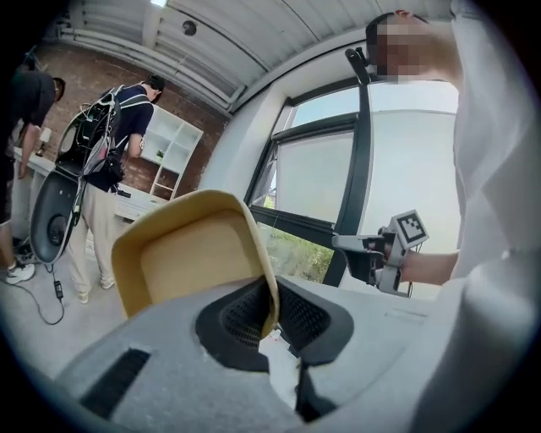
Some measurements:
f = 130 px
From where the picture was taken, pixel (292, 161) is about 118.2 cm away.
From where the picture was taken, pixel (222, 121) is about 192.9 cm away.
From where the picture was taken, pixel (303, 167) is about 107.0 cm away.
From where the picture was taken, pixel (385, 253) is about 18.7 cm away.
From where the picture was taken, pixel (195, 123) is about 164.1 cm away.
